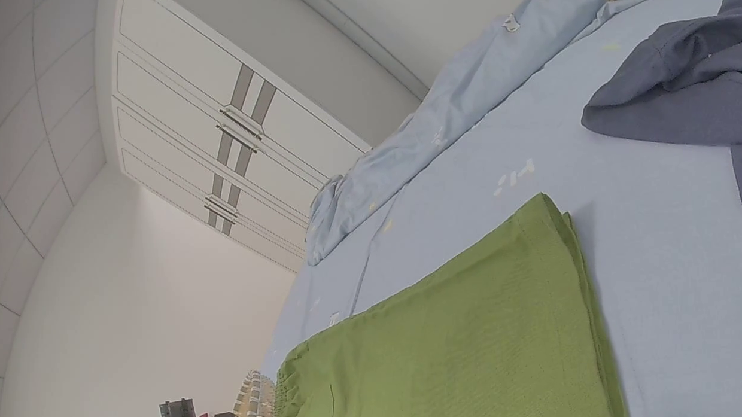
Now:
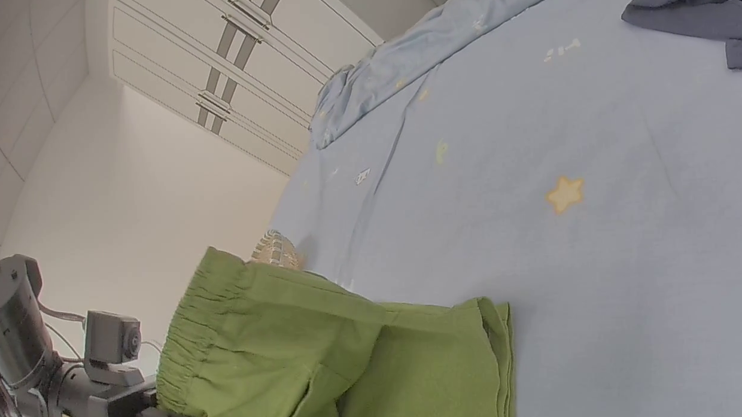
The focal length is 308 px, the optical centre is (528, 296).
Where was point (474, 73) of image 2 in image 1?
[430, 204]
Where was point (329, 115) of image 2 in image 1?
[318, 231]
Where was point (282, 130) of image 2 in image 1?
[288, 233]
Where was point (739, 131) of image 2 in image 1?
out of view
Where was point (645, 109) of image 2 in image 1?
[615, 295]
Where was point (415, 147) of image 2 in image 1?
[372, 300]
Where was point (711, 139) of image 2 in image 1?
[719, 366]
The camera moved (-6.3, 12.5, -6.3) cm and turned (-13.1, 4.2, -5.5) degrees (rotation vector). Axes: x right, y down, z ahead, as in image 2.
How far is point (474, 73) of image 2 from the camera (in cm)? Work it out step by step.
In image 1: (430, 204)
Lens distortion: too large to triangulate
Depth ~ 43.1 cm
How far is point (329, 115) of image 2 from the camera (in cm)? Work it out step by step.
In image 1: (318, 231)
Lens distortion: too large to triangulate
Depth ~ 81.5 cm
